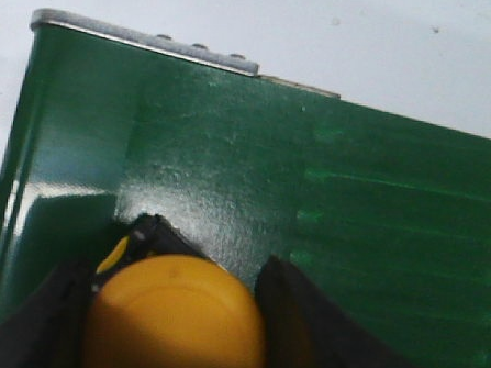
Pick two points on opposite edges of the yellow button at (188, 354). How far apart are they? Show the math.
True span ≈ 3.8 cm
Edge pixels: (83, 348), (263, 359)
Apparent span = √((263 − 83)² + (359 − 348)²) = 180 px
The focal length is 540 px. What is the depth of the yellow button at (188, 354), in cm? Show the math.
Depth = focal length × true span ÷ apparent span = 540 × 3.8 ÷ 180 = 11.4 cm
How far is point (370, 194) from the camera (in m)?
0.195
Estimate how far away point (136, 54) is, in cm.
18.6
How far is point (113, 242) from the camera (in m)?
0.180
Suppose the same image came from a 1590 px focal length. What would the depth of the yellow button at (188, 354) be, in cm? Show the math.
Depth = focal length × true span ÷ apparent span = 1590 × 3.8 ÷ 180 = 33.6 cm
